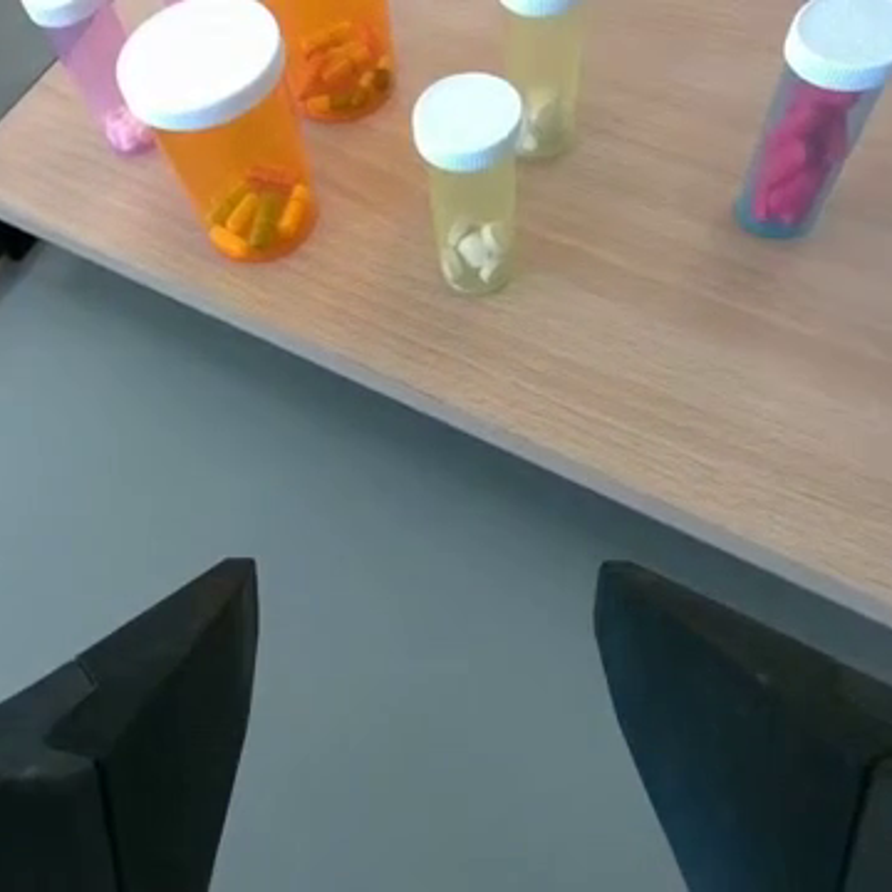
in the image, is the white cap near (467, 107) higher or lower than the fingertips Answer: In the image, the white cap near (467, 107) appears higher than the fingertips.
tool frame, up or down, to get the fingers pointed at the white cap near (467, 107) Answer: It's up.
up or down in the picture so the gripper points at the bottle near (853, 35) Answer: Direction: up.
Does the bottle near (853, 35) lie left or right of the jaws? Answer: For the bottle near (853, 35), it's right.
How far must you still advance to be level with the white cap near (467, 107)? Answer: 11.2 centimeters along the approach axis.
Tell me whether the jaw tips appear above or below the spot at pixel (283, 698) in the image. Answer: In the image, the jaw tips are above the spot at pixel (283, 698).
